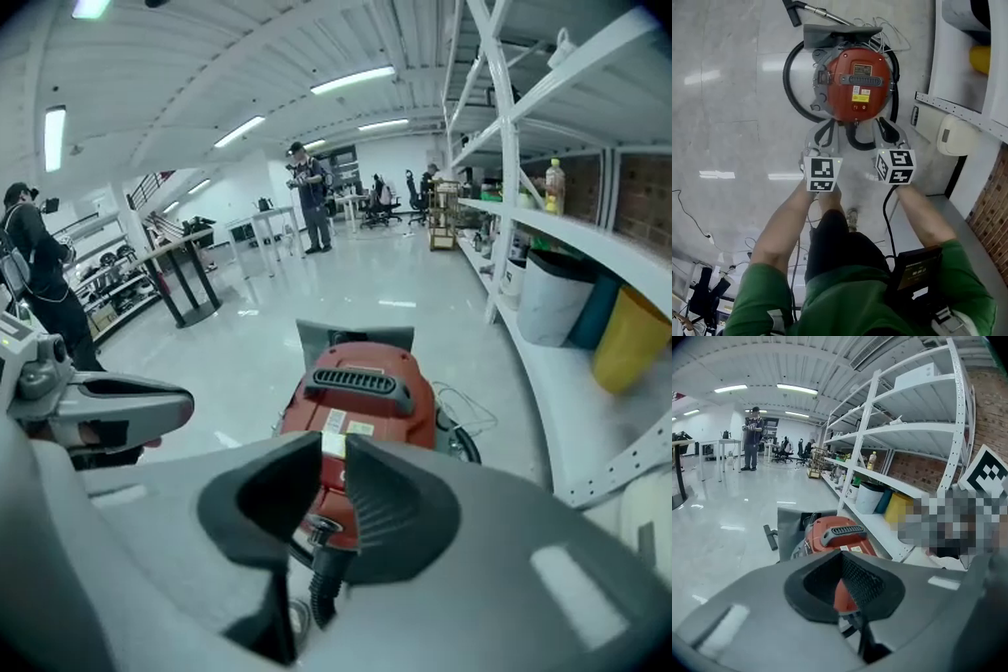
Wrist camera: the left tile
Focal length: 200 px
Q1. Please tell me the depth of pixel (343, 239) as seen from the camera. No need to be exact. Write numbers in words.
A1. Three hundred forty-five centimetres.

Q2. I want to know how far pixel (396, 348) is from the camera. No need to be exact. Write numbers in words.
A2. Thirty-one centimetres.

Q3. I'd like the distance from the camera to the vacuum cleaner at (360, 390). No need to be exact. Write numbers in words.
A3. Twenty-two centimetres.

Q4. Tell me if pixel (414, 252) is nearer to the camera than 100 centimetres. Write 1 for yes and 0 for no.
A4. 0

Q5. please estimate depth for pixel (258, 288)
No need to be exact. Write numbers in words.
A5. Two hundred nine centimetres.

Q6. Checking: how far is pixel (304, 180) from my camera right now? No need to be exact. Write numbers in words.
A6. Two hundred twenty-three centimetres.

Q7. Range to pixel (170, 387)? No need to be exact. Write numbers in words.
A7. Thirteen centimetres.

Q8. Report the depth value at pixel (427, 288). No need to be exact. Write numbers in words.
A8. One hundred forty centimetres.

